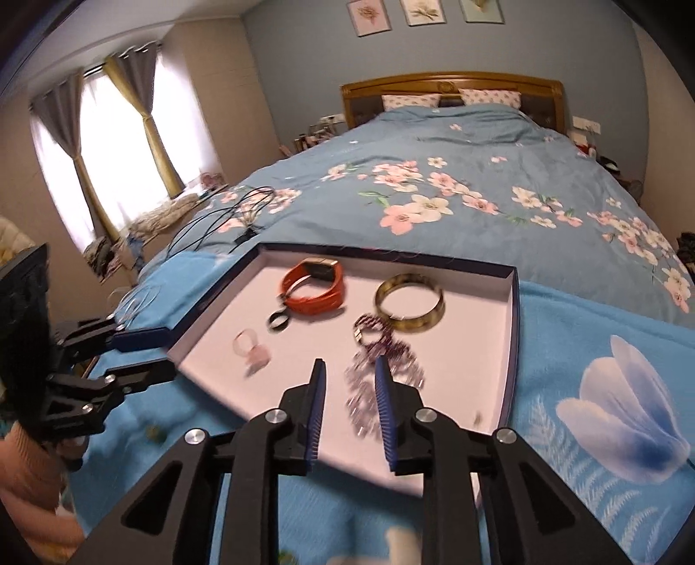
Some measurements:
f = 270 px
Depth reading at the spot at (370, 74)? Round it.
approx. 1.6 meters
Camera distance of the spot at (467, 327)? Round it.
approx. 0.2 meters
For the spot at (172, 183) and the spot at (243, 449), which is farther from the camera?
the spot at (172, 183)
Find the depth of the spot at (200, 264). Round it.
approx. 0.4 meters
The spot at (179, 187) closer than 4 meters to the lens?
yes
